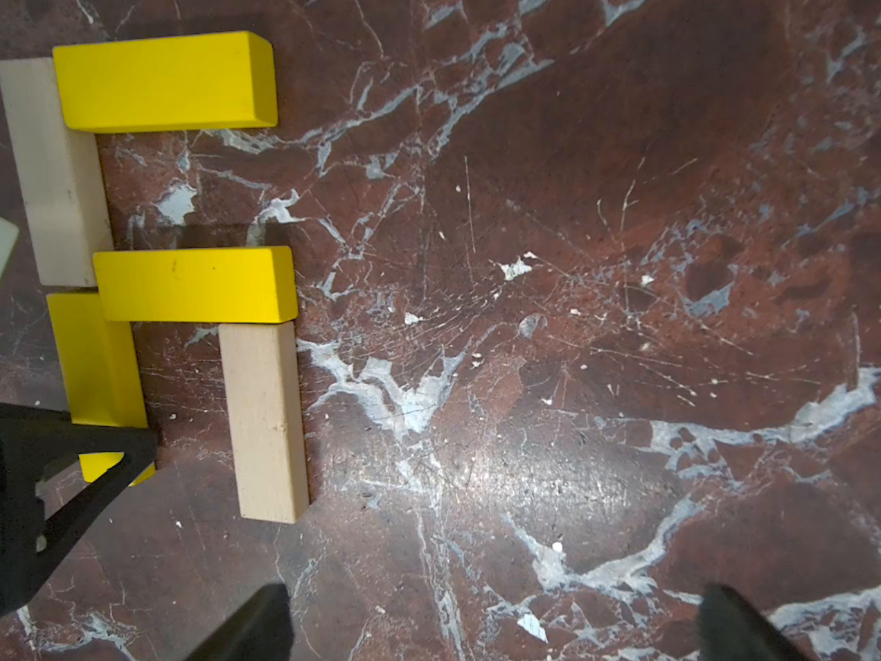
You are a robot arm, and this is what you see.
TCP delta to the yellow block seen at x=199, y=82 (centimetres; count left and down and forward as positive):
+11.8, -8.9, +14.2
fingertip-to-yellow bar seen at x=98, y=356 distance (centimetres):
22.9
